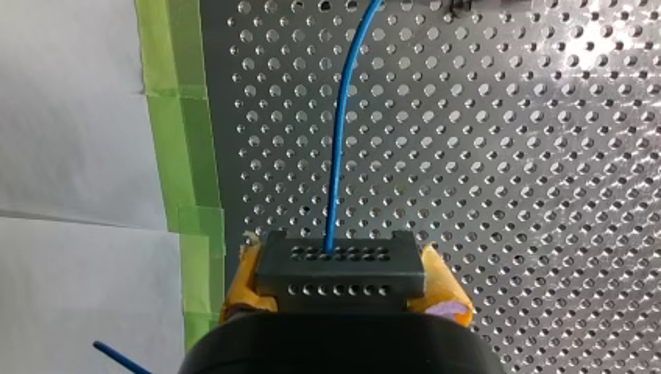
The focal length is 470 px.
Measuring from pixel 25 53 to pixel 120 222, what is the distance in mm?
155

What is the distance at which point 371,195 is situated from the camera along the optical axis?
390mm

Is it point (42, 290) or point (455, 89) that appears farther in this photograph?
point (42, 290)

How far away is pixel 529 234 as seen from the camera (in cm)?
38.9

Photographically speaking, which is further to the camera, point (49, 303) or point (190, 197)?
point (49, 303)

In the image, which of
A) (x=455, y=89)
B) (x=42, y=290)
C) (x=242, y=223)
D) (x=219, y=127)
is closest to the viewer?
(x=455, y=89)

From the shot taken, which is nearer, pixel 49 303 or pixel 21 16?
pixel 21 16

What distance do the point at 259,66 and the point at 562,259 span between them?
29.3cm

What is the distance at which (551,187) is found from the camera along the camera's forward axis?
379mm

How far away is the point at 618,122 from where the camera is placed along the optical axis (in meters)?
0.353

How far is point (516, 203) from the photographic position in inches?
15.16

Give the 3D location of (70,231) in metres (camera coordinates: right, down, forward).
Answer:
(-0.240, 0.029, 0.432)

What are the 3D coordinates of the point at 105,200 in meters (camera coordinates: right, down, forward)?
(-0.201, 0.000, 0.416)

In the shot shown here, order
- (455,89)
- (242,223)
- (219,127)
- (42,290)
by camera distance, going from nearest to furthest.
1. (455,89)
2. (219,127)
3. (242,223)
4. (42,290)

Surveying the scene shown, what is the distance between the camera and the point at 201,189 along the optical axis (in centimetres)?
40.2

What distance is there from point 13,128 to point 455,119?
37.2cm

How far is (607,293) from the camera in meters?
0.401

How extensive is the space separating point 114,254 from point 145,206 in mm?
63

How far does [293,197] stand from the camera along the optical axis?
400 millimetres

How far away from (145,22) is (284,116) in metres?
0.126

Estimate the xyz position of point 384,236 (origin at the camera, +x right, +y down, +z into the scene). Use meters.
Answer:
(0.044, 0.031, 0.403)

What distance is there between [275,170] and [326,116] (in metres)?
0.063

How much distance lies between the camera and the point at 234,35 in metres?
0.357
